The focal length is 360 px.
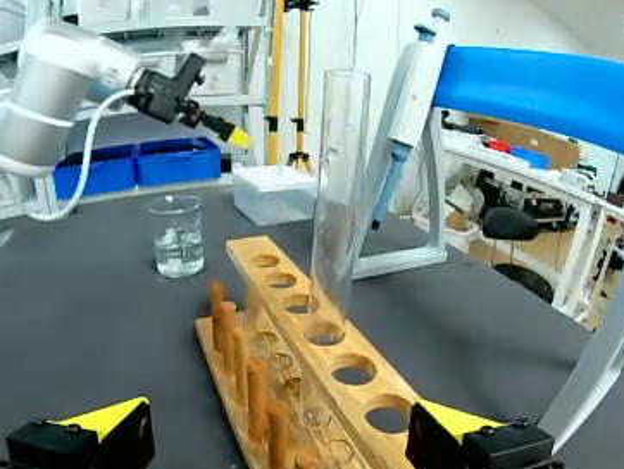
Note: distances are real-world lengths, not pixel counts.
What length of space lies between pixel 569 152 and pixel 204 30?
10.307 ft

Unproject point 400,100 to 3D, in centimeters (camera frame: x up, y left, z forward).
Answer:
(12.4, -8.2, 31.3)

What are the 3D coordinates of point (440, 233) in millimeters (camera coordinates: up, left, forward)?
(4, -169, 459)

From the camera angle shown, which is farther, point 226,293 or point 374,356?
point 226,293

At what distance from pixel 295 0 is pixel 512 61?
1.94m

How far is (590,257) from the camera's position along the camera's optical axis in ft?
4.47

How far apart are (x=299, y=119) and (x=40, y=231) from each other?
164.7 cm

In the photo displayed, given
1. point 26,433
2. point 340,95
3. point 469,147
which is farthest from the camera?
point 469,147

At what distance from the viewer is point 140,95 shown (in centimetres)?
44.7

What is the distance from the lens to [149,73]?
0.45 m

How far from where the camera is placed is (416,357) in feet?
0.96

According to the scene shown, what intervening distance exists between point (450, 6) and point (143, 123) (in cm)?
278.2

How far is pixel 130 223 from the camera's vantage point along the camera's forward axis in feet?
1.84

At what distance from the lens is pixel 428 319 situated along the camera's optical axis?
13.64 inches

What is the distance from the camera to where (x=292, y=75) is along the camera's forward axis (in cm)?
227.9

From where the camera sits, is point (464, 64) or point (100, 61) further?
point (100, 61)

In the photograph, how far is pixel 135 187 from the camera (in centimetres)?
160.6
